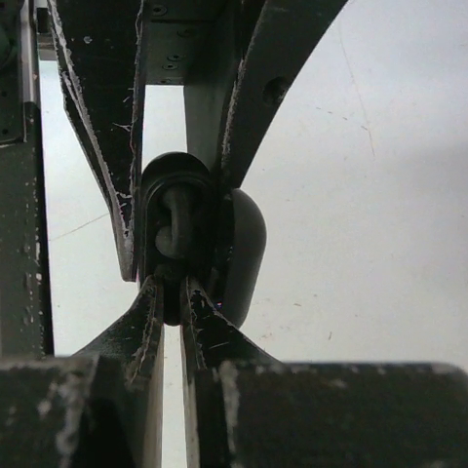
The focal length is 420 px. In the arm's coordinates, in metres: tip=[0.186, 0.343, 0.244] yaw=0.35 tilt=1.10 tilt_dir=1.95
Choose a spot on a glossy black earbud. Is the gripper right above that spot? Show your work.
Glossy black earbud: pixel (174, 222)
Going straight down, the gripper lands at: (189, 309)
Offset right in the image ≈ 0.001 m
Offset up in the image ≈ 0.015 m
Image right, in the arm's axes = (cos(yaw), sin(yaw)) = (cos(0.35), sin(0.35)) = (0.939, 0.343)
Image up, in the arm's axes = (-sin(yaw), cos(yaw)) = (-0.343, 0.939)
Move = offset right * image right + offset up * image up = 0.001 * (0.939, 0.343) + 0.015 * (-0.343, 0.939) = (-0.004, 0.014) m
Target = tip + move = (0.186, 0.343) + (-0.004, 0.014) = (0.182, 0.357) m
Length of the move = sqrt((-0.004)^2 + 0.014^2) = 0.015 m
Lined up (within 0.02 m)? 0.015 < 0.02, so yes
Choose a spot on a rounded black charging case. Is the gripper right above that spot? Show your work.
Rounded black charging case: pixel (163, 175)
Going straight down, the gripper lands at: (189, 309)
Offset right in the image ≈ -0.002 m
Offset up in the image ≈ 0.029 m
Image right, in the arm's axes = (cos(yaw), sin(yaw)) = (cos(0.35), sin(0.35)) = (0.939, 0.343)
Image up, in the arm's axes = (-sin(yaw), cos(yaw)) = (-0.343, 0.939)
Move = offset right * image right + offset up * image up = -0.002 * (0.939, 0.343) + 0.029 * (-0.343, 0.939) = (-0.012, 0.027) m
Target = tip + move = (0.186, 0.343) + (-0.012, 0.027) = (0.174, 0.370) m
Length of the move = sqrt((-0.012)^2 + 0.027^2) = 0.030 m
Lined up (within 0.02 m)? 0.030 >= 0.02, so no
